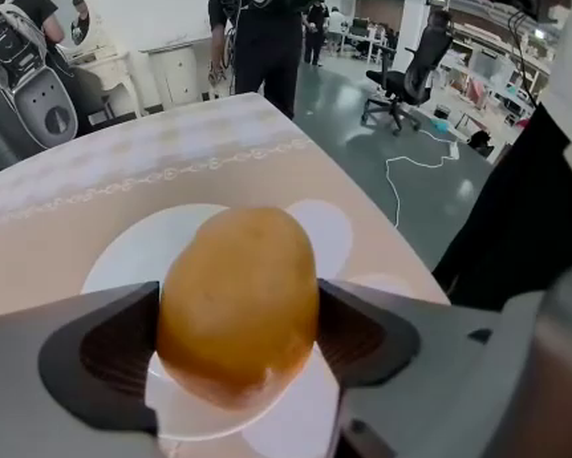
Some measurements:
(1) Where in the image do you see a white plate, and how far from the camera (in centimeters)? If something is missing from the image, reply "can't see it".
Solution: (128, 251), 12.1 centimeters
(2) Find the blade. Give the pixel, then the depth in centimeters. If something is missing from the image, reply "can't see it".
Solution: can't see it
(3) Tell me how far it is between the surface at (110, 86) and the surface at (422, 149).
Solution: 282.9 centimeters
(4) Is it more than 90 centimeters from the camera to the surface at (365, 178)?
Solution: Yes
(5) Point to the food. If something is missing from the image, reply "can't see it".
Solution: (239, 300)
